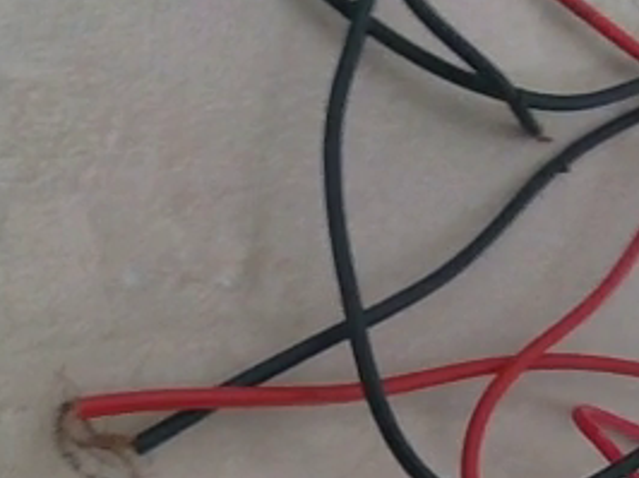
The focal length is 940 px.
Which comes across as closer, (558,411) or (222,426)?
(222,426)

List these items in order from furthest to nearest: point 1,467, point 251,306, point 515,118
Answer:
1. point 515,118
2. point 251,306
3. point 1,467

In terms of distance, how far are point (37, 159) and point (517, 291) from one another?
0.319ft

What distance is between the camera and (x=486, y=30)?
0.601 feet

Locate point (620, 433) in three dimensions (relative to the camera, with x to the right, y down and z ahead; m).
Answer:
(0.067, 0.043, 0.204)

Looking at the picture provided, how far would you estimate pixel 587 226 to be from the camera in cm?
19.8

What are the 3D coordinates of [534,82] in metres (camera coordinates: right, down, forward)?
(0.044, -0.031, 0.190)

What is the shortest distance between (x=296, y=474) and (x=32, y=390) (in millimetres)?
49

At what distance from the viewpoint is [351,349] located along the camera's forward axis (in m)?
0.157

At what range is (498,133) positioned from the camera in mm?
185

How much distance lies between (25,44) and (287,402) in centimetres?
7.0

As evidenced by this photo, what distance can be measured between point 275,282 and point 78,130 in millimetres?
41

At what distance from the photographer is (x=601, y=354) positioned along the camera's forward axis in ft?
0.658

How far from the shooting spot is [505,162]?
0.611ft

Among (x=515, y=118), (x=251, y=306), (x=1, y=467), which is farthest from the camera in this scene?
(x=515, y=118)

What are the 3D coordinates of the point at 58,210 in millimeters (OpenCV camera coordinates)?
(-39, -4, 142)

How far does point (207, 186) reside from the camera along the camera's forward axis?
0.154 m

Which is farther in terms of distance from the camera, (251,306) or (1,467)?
(251,306)

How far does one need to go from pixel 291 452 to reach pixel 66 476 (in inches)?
1.54

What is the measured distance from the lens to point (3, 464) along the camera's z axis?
0.453 feet

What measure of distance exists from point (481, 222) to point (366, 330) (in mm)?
39

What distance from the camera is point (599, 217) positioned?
0.656 feet

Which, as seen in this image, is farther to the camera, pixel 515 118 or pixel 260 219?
pixel 515 118
